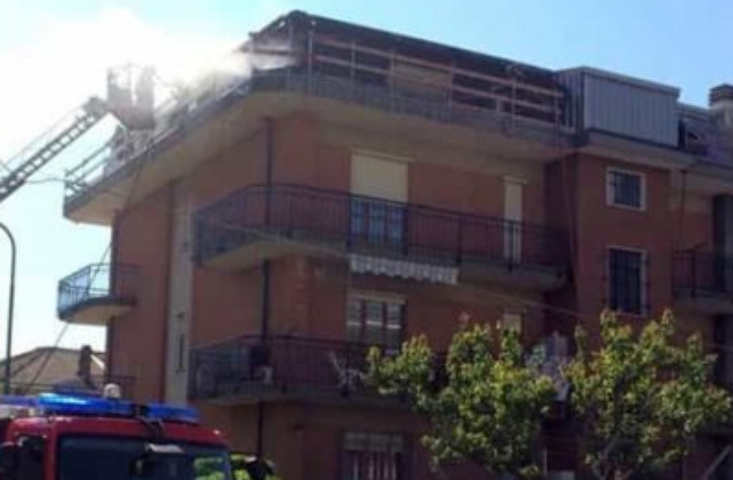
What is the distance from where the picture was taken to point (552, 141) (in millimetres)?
30199

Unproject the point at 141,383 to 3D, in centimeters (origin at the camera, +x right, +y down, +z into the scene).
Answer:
(-617, 392, 3353)

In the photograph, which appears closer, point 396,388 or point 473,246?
point 396,388

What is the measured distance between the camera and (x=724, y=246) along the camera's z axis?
34.2 meters

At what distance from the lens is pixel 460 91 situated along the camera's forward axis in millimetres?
29353

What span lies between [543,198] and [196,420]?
66.0 ft

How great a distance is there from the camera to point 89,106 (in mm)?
32511

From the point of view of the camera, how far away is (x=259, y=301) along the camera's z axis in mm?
27863

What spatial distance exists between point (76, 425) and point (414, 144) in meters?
18.9

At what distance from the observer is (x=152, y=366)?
108 feet

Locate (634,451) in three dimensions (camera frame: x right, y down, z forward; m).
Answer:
(4.65, 3.69, 21.98)

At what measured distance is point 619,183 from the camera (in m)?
31.7

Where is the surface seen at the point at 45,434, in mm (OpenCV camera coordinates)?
(-2933, 1780, 11081)

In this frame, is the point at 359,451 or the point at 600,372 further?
the point at 359,451

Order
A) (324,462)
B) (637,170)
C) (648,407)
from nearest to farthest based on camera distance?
1. (648,407)
2. (324,462)
3. (637,170)

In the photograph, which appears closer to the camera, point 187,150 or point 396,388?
point 396,388

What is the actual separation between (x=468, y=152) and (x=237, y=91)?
634 cm

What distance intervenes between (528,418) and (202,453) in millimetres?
9989

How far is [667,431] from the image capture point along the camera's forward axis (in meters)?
21.7

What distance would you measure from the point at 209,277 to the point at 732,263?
45.0 ft

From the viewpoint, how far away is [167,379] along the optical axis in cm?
3233

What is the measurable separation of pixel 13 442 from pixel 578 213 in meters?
21.3

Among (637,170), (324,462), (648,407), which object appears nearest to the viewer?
(648,407)
